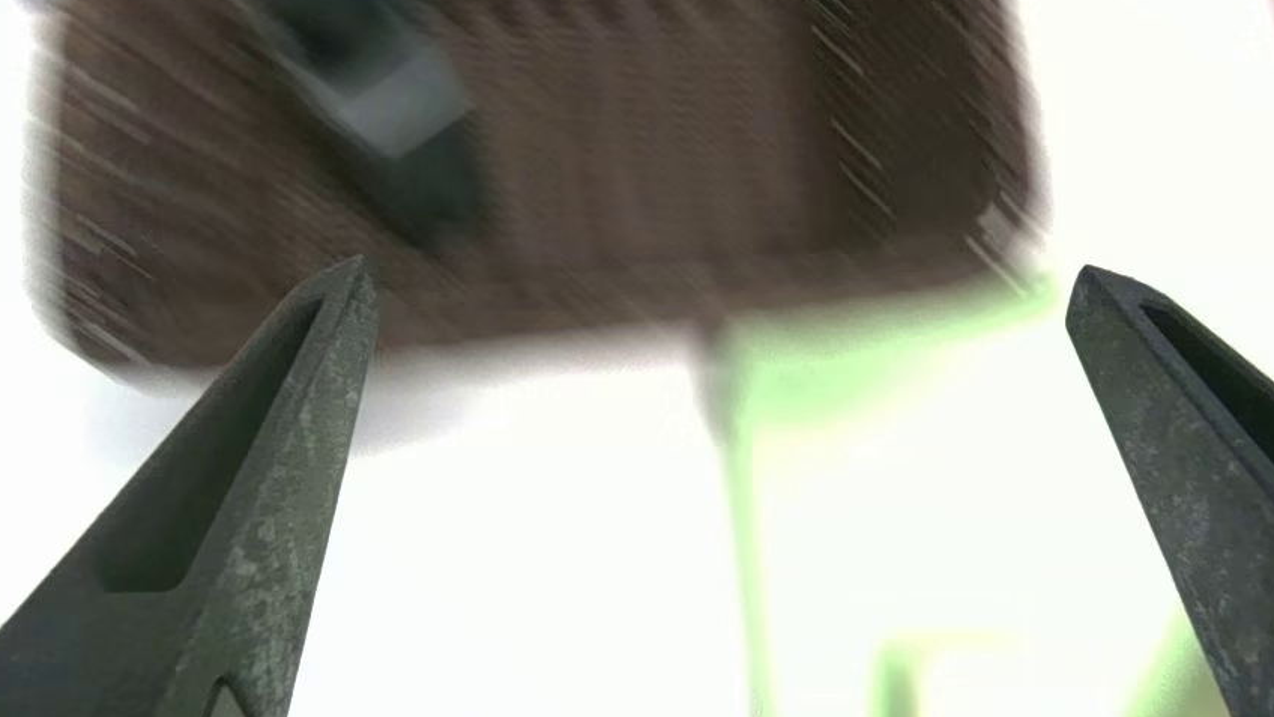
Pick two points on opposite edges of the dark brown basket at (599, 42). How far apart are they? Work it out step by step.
Physical size ~ 29.6 cm
Endpoints: (51, 95), (1006, 4)
Size in the image = sqrt((1006 - 51)**2 + (95 - 4)**2) = 959 px
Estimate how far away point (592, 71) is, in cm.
40.4
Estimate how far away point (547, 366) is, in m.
0.373
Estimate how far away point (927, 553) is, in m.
0.355
